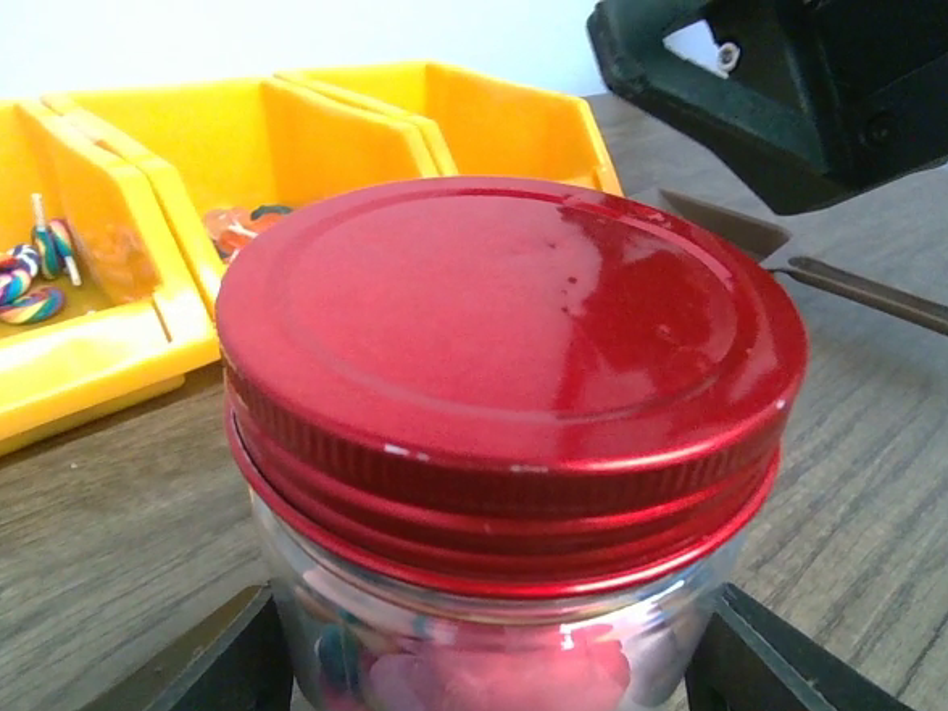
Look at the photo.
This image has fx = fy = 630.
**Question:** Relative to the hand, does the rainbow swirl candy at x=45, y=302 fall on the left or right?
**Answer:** left

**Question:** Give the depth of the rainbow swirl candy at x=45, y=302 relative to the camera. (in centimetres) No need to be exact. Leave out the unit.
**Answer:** 28

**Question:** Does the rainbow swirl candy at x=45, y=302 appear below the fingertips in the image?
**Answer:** no

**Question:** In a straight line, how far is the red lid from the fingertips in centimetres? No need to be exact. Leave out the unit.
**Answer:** 6

